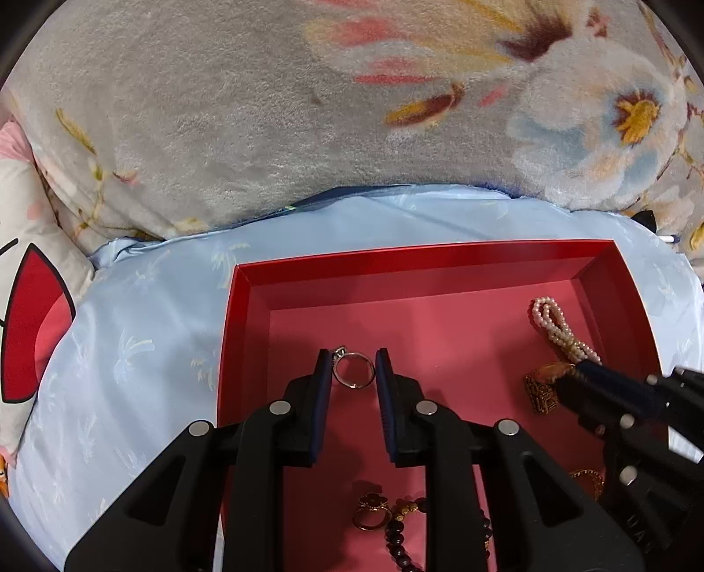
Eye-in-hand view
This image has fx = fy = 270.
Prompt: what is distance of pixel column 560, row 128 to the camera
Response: 13.6 cm.

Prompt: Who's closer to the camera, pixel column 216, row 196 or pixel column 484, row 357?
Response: Pixel column 484, row 357.

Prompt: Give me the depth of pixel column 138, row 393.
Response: 14.2 cm.

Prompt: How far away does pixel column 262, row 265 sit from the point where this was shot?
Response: 12.6 cm.

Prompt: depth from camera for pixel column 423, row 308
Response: 16.0 cm.

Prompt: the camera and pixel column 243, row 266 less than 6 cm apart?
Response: No.

